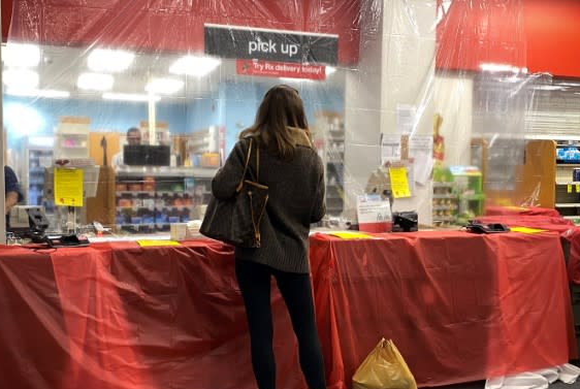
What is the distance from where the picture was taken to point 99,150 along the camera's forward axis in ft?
10.3

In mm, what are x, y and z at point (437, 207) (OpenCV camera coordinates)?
(1008, 91, 4118)

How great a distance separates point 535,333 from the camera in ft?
11.4

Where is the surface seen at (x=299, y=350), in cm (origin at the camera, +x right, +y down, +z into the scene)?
(4, 68, 264)

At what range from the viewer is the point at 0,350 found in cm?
250

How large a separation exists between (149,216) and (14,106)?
2.99ft

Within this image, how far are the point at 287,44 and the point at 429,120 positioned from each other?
3.61ft

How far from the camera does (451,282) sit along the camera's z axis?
3270 mm

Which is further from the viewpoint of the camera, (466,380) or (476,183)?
(476,183)

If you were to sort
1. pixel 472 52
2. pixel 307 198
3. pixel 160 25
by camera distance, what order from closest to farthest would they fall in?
pixel 307 198 → pixel 160 25 → pixel 472 52

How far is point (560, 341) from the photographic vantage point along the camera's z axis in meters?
3.54

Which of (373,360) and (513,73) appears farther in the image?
(513,73)

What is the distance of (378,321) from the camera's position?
3.11 meters

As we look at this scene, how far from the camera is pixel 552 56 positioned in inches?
260

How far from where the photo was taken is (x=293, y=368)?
2972 mm

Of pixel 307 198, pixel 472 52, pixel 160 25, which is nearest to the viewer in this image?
pixel 307 198

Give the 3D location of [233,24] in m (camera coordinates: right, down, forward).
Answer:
(-0.32, -0.96, 3.35)

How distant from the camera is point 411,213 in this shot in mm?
3538

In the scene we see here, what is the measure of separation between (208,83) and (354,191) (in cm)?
109

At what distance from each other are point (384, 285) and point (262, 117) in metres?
1.16

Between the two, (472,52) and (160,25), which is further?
(472,52)

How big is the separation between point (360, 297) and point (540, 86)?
3776 mm

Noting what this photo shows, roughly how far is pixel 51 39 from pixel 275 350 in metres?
1.90
